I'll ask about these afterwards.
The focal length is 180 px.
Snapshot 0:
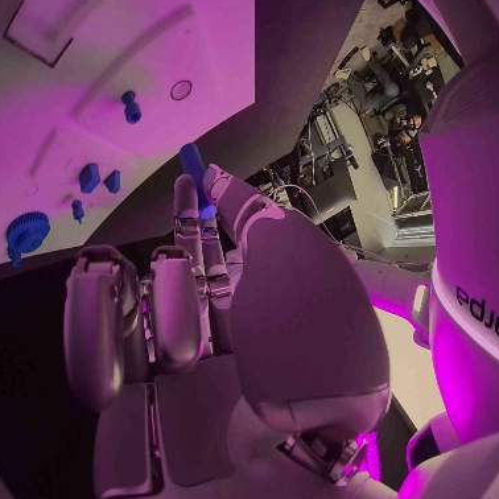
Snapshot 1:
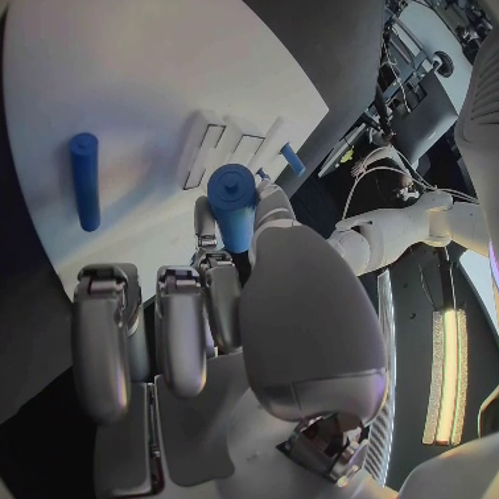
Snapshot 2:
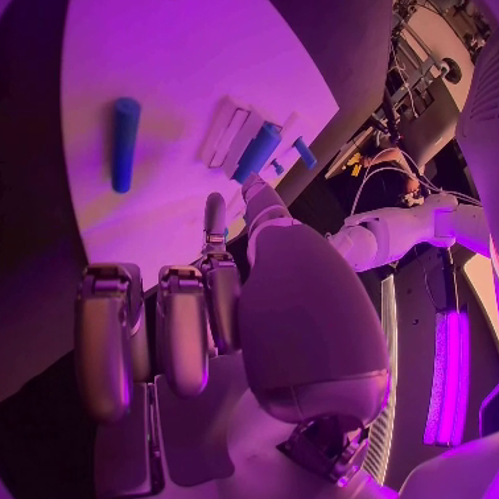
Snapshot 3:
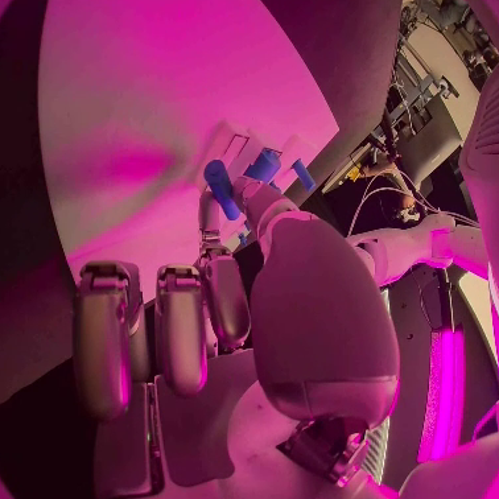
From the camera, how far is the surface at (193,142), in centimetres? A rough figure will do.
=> 11
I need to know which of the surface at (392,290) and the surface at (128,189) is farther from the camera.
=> surface at (392,290)
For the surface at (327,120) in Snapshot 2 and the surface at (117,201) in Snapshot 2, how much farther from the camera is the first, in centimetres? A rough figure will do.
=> 18
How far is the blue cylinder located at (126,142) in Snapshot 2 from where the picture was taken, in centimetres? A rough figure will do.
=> 8
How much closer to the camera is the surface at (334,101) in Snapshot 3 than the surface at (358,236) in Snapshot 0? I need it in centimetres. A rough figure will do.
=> 262
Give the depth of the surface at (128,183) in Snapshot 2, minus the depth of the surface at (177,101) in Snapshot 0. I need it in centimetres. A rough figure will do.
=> -5
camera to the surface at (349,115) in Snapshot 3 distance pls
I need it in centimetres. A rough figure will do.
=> 27
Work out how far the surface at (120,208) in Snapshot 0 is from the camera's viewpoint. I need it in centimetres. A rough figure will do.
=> 26
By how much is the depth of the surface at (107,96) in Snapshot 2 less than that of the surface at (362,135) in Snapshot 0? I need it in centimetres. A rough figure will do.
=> 242
